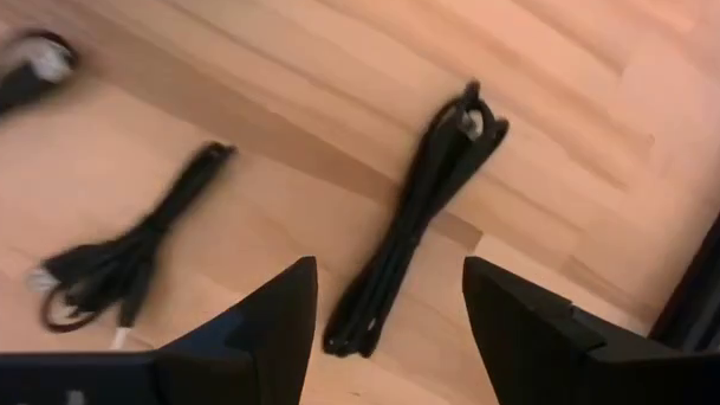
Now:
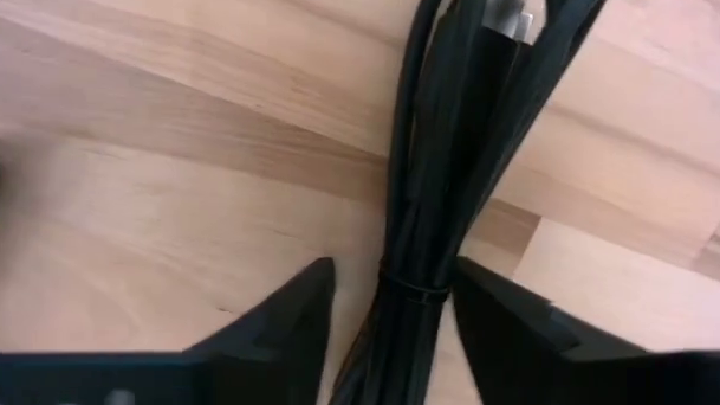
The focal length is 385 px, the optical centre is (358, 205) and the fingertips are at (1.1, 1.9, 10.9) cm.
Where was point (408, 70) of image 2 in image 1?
[422, 144]
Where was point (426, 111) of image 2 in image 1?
[427, 161]
